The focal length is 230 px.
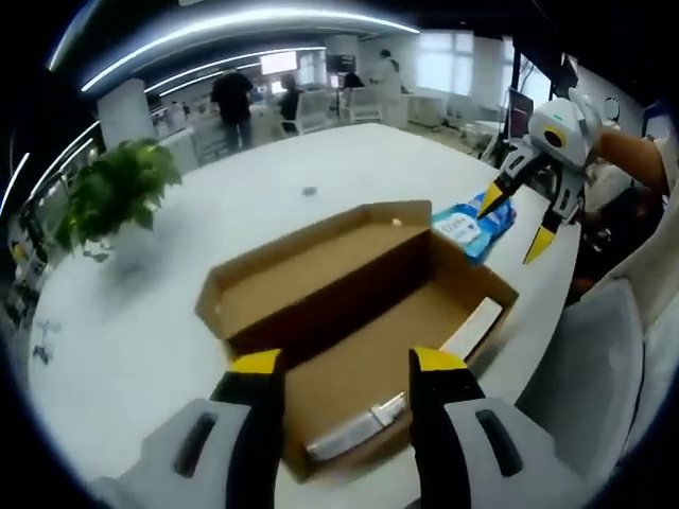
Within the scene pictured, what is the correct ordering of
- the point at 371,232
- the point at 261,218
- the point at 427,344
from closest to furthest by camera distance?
1. the point at 427,344
2. the point at 371,232
3. the point at 261,218

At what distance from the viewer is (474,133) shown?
1.951 meters

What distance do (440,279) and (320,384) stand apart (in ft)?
0.726

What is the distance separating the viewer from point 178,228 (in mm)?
472

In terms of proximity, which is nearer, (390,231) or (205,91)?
(390,231)

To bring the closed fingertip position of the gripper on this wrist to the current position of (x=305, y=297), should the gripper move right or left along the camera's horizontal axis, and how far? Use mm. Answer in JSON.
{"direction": "left", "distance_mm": 40}

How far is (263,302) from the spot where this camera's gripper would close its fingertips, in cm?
13.9

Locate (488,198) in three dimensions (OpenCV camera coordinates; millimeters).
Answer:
(168, -64, 224)

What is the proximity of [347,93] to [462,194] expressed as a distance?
3251mm

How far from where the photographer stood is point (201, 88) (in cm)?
283.6

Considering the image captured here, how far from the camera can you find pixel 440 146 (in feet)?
2.763

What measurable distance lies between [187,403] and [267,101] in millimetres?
3565

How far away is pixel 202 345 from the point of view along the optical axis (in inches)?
10.13

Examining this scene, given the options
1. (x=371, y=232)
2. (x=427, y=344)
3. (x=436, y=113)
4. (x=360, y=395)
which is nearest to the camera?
(x=360, y=395)

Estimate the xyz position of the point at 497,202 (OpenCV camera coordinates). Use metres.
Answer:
(0.176, -0.060, 0.217)

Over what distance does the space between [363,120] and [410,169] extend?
2.883 metres

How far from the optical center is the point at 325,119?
2.472 meters

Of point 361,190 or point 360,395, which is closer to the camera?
point 360,395

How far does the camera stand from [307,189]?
0.557 meters

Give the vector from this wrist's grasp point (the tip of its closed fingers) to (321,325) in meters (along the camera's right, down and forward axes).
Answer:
(-0.028, 0.036, 0.132)

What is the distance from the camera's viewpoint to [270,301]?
0.229 meters

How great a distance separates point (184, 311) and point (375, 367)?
1.040 feet

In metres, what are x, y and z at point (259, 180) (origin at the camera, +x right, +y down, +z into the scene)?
(-0.269, -0.219, 0.623)

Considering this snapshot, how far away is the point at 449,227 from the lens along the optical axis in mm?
377

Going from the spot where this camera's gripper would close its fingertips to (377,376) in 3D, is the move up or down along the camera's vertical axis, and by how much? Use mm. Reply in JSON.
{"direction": "down", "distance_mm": 96}

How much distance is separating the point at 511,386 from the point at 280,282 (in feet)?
1.129

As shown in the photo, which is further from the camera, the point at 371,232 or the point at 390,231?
the point at 371,232
